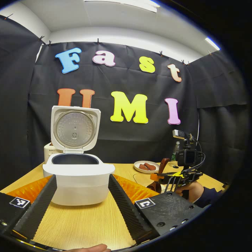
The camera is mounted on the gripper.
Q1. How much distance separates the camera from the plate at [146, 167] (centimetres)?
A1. 75 centimetres

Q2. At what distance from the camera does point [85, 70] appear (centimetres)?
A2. 85 centimetres

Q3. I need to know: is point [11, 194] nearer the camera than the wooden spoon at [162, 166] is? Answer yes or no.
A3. Yes

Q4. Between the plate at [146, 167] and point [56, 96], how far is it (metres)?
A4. 0.94 metres

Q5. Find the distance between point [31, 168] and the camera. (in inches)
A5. 24 inches

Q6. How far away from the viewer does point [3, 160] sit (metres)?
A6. 0.36 metres

